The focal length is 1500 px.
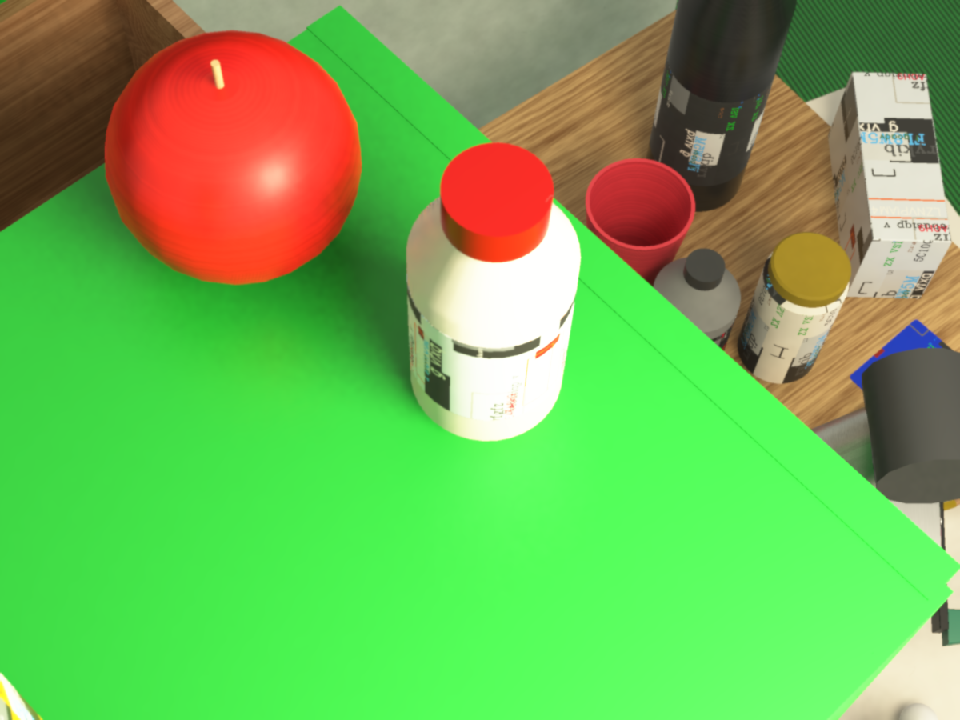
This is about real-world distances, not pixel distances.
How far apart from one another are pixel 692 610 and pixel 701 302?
0.710 meters

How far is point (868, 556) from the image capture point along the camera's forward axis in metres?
0.461

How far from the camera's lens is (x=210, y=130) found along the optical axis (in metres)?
0.442

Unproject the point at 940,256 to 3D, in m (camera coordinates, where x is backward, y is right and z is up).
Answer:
(-1.227, 0.376, 0.085)

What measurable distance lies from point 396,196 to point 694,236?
0.824 m

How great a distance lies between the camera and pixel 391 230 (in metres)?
0.513

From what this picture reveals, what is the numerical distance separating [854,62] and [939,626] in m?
1.618

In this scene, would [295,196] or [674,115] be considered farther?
[674,115]

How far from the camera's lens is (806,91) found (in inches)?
94.15

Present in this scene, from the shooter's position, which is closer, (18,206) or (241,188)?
(241,188)

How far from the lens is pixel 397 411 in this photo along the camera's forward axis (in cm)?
48.1

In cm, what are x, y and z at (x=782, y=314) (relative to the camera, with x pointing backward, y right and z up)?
(-114.9, 23.2, 3.5)

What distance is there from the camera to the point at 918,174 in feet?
4.062

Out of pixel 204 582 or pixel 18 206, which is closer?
pixel 204 582

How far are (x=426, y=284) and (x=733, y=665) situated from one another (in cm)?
14.6

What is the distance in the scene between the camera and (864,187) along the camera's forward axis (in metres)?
1.237

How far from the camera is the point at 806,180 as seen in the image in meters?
1.344
